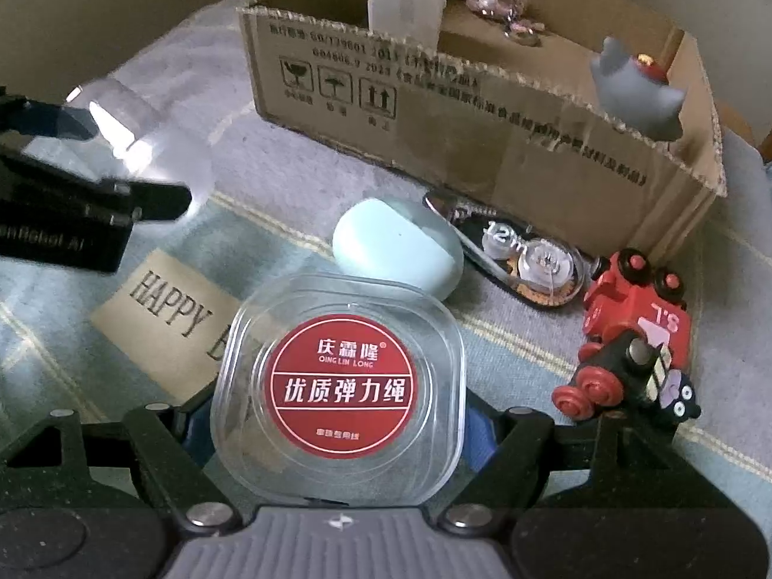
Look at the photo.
Out of the cardboard box near (491, 118) and the red round label, which one is the farther away?
A) the cardboard box B) the red round label
A)
Does the red round label measure less than 0.02 metres from side to side?
A) No B) Yes
A)
